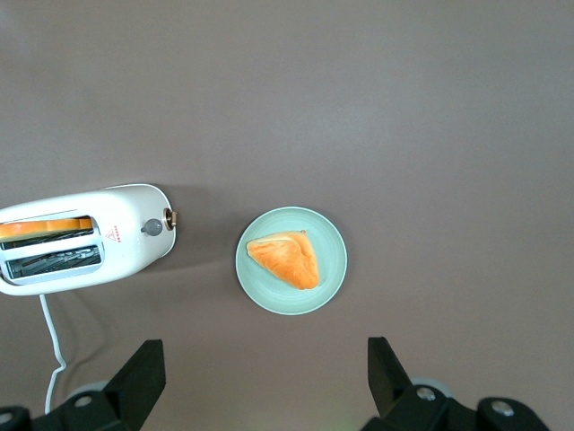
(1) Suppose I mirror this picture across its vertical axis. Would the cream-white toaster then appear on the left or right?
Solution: right
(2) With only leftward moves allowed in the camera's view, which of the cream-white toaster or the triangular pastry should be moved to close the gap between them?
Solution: the triangular pastry
